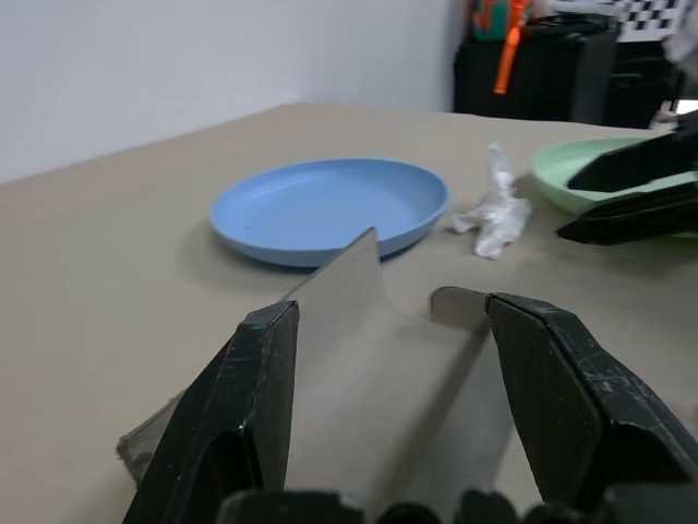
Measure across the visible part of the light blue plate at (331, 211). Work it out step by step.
Real size ≈ 18.0 cm
Opposite edges: (215, 230), (449, 192)
Apparent size = √((449 - 215)² + (230 - 192)²) = 237 px
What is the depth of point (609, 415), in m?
0.06
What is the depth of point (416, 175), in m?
0.39
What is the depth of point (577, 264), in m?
0.28
